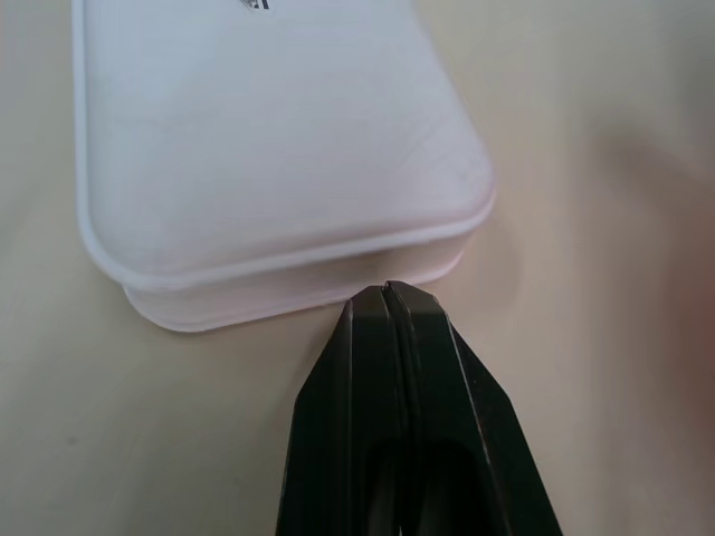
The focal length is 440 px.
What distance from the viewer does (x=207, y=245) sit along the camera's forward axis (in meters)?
0.081

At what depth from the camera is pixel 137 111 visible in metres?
0.093

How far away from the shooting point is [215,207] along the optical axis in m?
0.085

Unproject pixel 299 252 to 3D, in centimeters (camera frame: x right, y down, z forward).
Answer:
(-1.0, -0.3, 8.3)

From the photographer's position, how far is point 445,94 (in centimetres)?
10.4

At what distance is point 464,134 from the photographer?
99 millimetres

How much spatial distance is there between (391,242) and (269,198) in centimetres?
2.6

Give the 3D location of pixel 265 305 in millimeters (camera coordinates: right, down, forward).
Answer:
(-18, 8, 93)

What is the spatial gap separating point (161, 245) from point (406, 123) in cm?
5.8

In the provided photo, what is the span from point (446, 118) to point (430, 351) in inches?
2.34

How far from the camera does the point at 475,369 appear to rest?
6.4 centimetres

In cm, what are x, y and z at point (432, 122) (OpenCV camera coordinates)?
(1.8, -3.3, 10.0)

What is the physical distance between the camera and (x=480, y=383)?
0.062 meters

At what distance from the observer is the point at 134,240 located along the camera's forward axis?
3.16 inches

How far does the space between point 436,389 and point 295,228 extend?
0.040 meters

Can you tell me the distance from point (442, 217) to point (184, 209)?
0.051m

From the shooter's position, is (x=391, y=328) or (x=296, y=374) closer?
(x=391, y=328)

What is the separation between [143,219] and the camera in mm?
82
